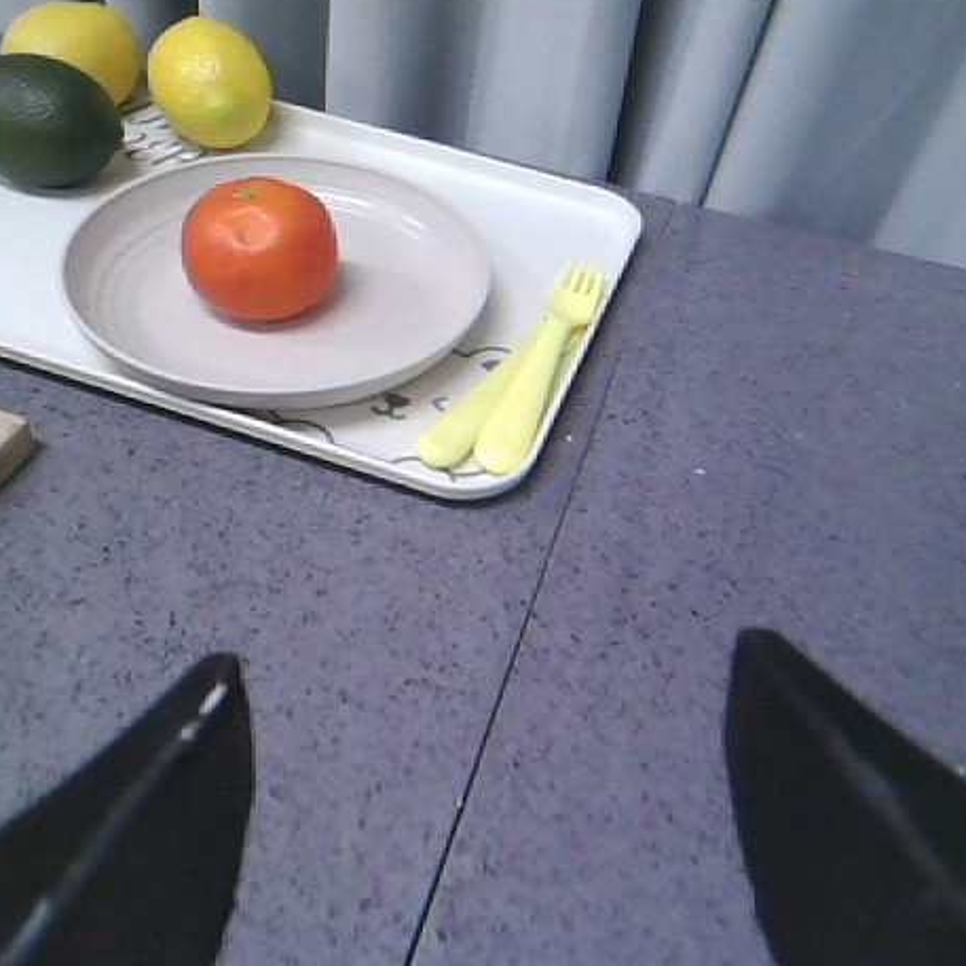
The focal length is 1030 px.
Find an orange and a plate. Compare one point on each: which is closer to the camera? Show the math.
Orange: pixel (258, 235), depth ≈ 45.0 cm
Plate: pixel (409, 294), depth ≈ 52.0 cm
Compare the depths: 45.0 < 52.0
Answer: orange
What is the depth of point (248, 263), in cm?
45.0
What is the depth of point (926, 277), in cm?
58.5
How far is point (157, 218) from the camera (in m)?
0.538
